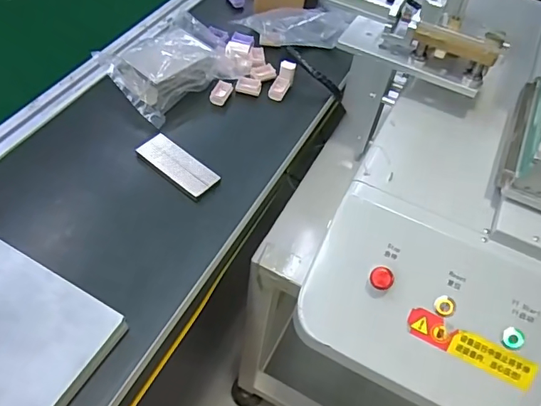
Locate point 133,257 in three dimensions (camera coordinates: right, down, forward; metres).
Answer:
(-0.152, 0.060, 0.513)

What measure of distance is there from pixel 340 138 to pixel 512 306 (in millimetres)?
368

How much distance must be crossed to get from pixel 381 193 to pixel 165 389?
2.549 ft

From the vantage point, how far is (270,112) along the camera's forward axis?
0.676 m

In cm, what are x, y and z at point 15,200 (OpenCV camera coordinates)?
(-30.3, -0.3, 54.6)

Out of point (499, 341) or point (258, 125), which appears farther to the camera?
point (258, 125)

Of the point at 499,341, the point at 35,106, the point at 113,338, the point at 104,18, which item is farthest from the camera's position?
the point at 104,18

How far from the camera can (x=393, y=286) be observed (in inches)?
20.01

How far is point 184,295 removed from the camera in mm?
481

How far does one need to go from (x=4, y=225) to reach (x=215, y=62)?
359 millimetres

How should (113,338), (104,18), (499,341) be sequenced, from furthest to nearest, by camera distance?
(104,18) > (499,341) > (113,338)

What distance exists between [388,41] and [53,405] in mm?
568

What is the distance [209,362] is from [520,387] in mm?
791

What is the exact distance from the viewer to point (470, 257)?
19.47 inches

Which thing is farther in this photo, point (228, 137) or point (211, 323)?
point (211, 323)

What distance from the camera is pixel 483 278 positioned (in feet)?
1.608

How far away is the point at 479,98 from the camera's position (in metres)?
0.657

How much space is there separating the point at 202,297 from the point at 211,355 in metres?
0.632

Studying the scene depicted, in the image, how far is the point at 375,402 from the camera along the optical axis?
1198 mm

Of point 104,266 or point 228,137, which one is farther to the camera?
point 228,137

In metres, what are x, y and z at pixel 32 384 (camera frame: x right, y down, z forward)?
(-0.199, 0.152, 0.386)

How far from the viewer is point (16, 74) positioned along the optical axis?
3.693 ft

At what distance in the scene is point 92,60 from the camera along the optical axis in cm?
68.3
